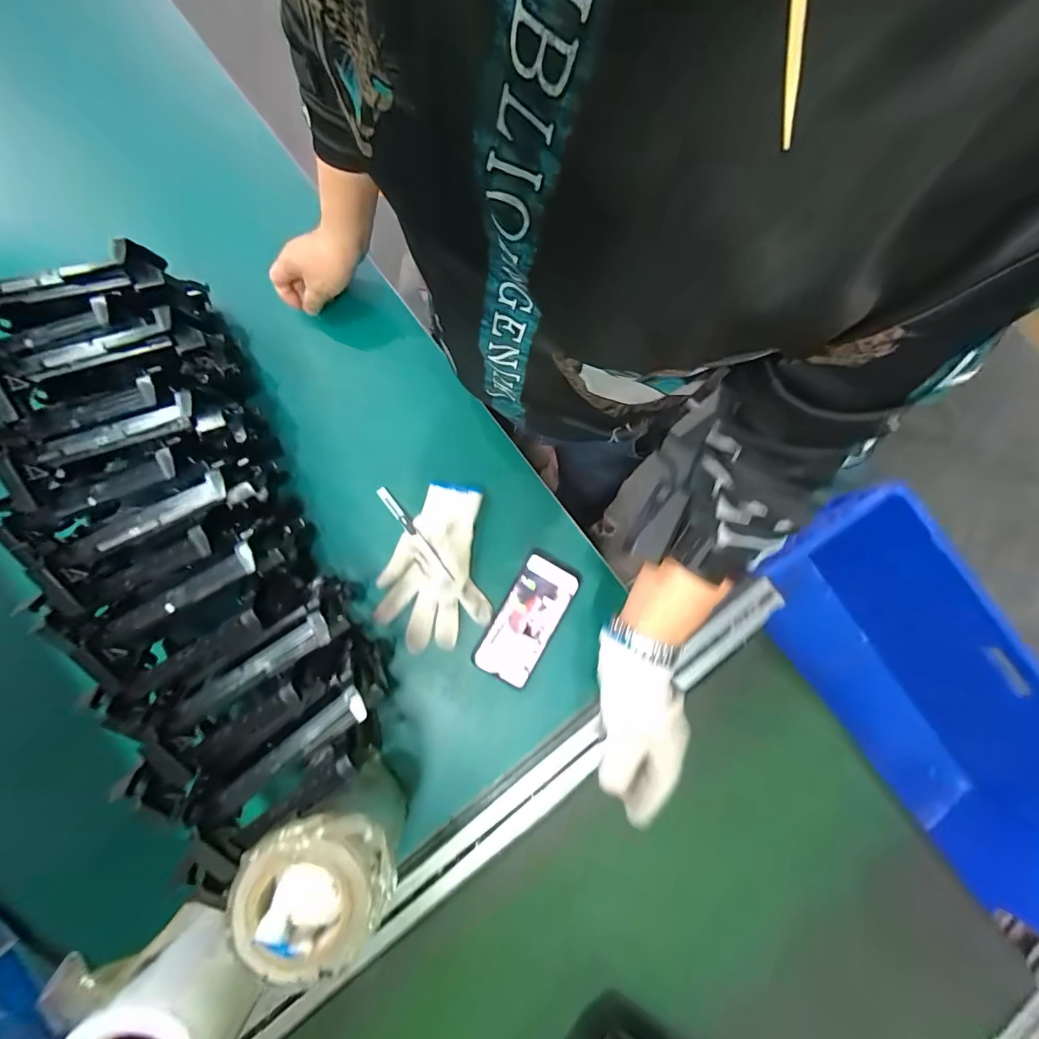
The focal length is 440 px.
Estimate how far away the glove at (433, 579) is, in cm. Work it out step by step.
Opposite edges: (437, 484), (437, 646)
True span across the line of sight ~ 20.4 cm
Span in pixels = 646 - 484 = 162 px
Distance from the camera = focal length * true span / span in pixels = 440 * 20.4 / 162 = 55.4 cm
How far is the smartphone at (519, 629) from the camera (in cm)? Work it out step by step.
Opposite edges: (558, 563), (495, 677)
True span across the line of sight ~ 16.5 cm
Span in pixels = sqrt((558 - 495)**2 + (677 - 563)**2) = 130 px
Distance from the camera = focal length * true span / span in pixels = 440 * 16.5 / 130 = 55.8 cm
